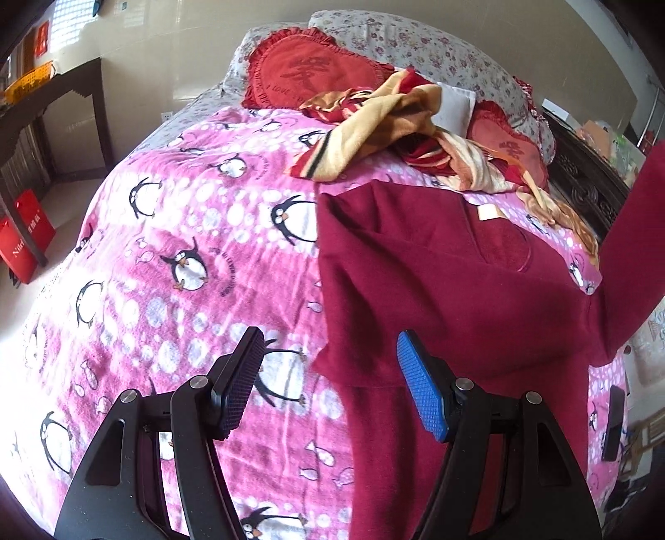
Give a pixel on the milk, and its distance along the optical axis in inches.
Not found
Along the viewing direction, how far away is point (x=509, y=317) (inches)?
8.4 inches
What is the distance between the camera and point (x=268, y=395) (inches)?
6.7 inches
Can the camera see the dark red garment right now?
Yes
